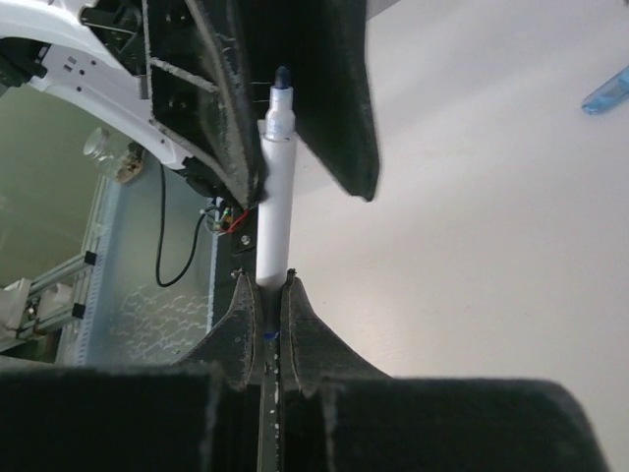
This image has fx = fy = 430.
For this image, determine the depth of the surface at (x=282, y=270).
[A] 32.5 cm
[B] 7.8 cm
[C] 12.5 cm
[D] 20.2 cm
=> [C]
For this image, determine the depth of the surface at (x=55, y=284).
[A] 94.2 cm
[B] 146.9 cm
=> [A]
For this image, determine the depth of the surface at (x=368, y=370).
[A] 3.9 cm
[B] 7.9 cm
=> [B]
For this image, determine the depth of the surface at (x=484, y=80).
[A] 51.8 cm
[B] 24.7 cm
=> [A]
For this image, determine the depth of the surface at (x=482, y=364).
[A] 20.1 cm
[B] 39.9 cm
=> [B]
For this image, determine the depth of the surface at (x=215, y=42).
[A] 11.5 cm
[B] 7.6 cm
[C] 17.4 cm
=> [A]
